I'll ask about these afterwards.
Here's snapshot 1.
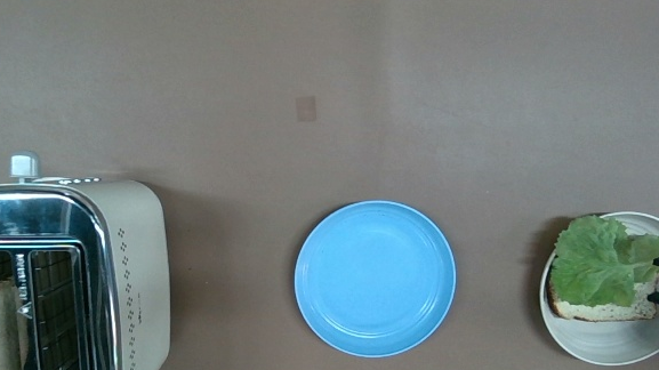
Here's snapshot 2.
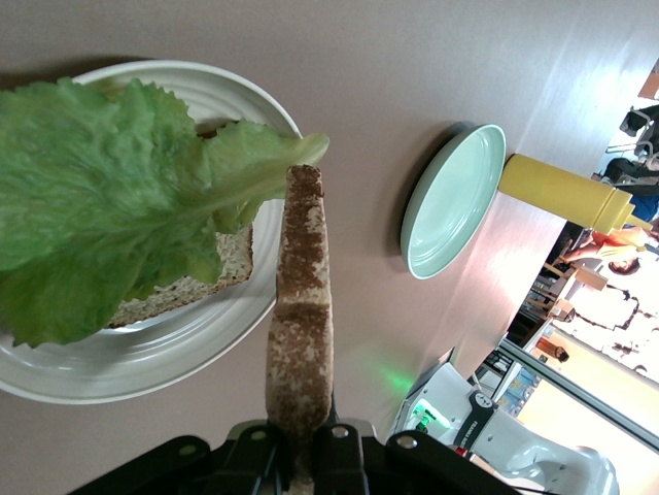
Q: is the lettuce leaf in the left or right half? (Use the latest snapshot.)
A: Left.
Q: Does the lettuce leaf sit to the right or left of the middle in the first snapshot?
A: Right.
